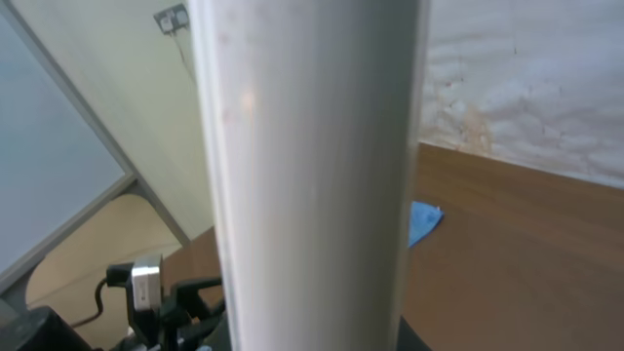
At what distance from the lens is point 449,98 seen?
0.643 meters

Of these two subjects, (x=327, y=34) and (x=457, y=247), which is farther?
(x=457, y=247)

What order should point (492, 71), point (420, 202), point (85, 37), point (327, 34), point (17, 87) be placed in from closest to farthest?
point (327, 34) → point (492, 71) → point (420, 202) → point (17, 87) → point (85, 37)

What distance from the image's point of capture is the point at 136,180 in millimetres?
1179

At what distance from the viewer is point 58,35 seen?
0.990 m

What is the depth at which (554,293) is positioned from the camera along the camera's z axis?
384 mm

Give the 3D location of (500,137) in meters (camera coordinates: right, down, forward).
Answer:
(0.353, -0.075, 0.590)

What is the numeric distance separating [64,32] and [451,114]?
3.839ft

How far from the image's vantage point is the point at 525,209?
0.499 metres

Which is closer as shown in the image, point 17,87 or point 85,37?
point 17,87

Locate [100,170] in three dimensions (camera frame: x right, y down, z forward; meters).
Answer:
(-0.709, -0.028, 1.074)

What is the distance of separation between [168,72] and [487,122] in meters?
1.147

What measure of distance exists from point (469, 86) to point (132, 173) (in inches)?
43.64

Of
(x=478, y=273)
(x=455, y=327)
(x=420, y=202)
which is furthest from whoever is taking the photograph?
(x=420, y=202)

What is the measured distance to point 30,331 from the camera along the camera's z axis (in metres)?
0.272

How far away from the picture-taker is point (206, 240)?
83.0cm

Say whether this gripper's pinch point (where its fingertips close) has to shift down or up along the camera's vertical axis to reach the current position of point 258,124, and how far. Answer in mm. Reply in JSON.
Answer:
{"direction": "up", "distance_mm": 38}

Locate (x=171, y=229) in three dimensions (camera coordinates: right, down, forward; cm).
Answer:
(-55.1, 20.2, 125.8)

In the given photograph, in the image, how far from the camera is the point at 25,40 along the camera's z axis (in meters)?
0.953

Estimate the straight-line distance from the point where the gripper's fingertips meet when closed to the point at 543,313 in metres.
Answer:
0.406

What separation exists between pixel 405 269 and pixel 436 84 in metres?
0.385

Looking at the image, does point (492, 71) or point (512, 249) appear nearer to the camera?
point (512, 249)

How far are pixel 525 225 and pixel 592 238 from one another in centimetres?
7.6

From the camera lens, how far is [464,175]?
62.1 centimetres

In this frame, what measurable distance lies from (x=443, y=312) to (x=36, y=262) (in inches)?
40.38

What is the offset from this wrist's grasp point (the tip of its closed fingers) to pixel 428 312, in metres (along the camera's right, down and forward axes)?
(0.159, 0.151, 0.331)

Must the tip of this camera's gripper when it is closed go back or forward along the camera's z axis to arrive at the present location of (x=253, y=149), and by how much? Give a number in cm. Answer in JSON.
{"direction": "back", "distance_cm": 5.1}
